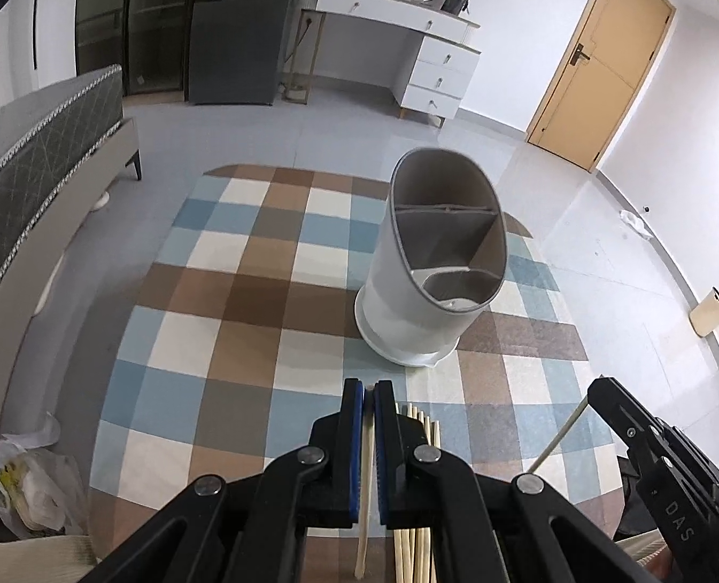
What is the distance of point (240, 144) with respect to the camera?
121.6 cm

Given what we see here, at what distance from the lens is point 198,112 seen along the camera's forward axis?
4.543 feet

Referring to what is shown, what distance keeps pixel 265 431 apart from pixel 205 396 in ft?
0.210

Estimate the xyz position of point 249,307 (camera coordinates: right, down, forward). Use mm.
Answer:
(-114, 16, 330)

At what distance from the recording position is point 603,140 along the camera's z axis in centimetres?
221.8

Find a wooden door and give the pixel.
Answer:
(602, 59)

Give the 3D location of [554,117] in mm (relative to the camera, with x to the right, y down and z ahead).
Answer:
(1602, -1482, 2109)

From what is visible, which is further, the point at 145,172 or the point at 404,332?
the point at 145,172

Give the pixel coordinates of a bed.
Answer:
[20, 171]

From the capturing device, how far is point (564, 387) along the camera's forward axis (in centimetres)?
35.2

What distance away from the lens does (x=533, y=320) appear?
41.5cm

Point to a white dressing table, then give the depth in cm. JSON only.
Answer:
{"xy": [420, 54], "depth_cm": 141.2}

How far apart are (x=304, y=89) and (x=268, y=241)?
1.813 m

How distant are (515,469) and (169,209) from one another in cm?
107.1

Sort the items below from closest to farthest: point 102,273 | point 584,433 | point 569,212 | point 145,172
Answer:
point 584,433 → point 102,273 → point 145,172 → point 569,212

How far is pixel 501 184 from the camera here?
5.018ft

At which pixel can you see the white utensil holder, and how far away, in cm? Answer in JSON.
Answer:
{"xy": [420, 315], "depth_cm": 25.6}

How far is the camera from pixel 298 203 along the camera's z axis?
1.498 ft

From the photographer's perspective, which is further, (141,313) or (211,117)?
(211,117)

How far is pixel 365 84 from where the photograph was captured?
6.339ft

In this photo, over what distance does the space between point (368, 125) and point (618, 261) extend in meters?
1.567
